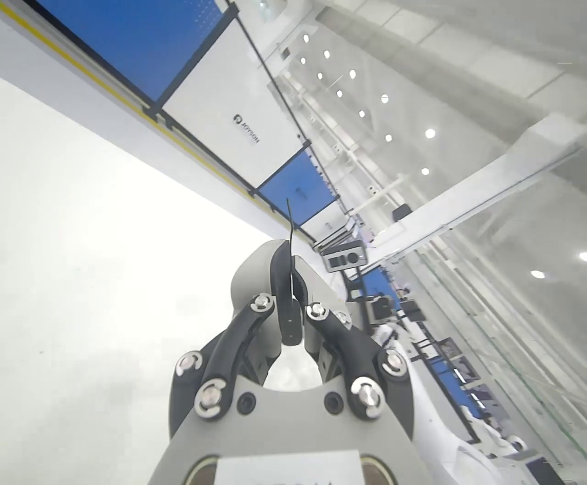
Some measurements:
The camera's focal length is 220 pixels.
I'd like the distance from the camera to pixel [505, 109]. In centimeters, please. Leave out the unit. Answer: 237.2
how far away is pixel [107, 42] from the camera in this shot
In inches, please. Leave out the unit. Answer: 56.8
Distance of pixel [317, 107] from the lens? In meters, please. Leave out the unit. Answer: 4.979
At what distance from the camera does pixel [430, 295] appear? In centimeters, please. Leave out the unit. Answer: 467.5
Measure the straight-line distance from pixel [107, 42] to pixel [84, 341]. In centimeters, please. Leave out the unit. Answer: 237.3
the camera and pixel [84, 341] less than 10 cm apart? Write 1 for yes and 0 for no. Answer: 0
